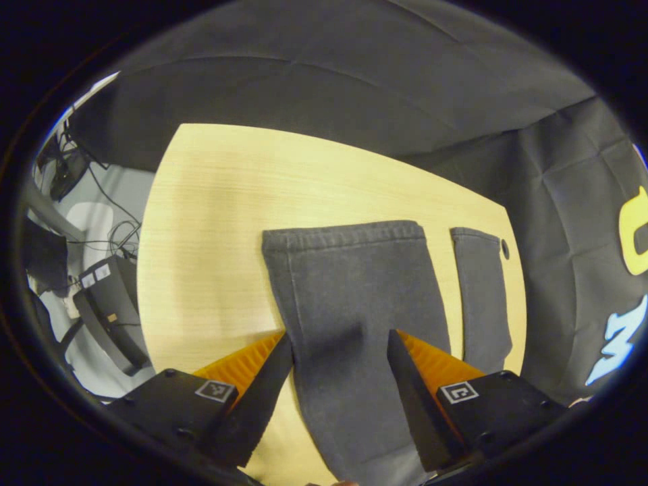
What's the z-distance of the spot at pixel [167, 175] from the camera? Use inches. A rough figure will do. 6 in
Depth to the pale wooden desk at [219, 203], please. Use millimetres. 169 mm
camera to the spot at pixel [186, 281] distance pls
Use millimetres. 136 mm
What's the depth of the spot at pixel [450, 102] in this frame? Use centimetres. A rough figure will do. 54 cm
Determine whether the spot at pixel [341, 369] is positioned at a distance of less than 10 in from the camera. Yes
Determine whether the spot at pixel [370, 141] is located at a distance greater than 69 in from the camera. No
